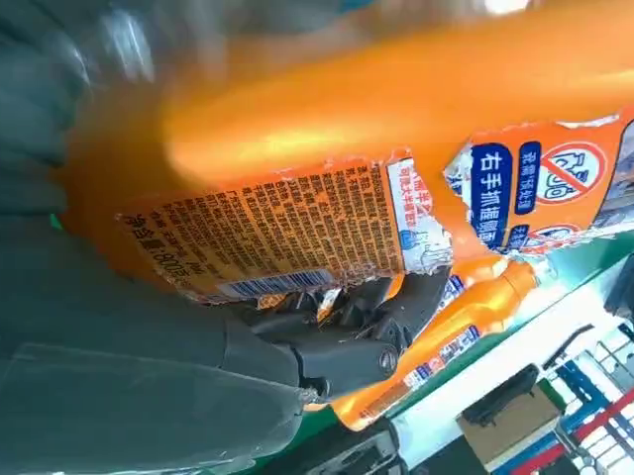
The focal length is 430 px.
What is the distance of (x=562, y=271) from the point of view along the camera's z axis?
62.4 centimetres

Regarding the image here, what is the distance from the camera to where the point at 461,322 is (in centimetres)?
43.5

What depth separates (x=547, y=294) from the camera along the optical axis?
665 mm

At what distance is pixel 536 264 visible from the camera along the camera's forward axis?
46.6 centimetres
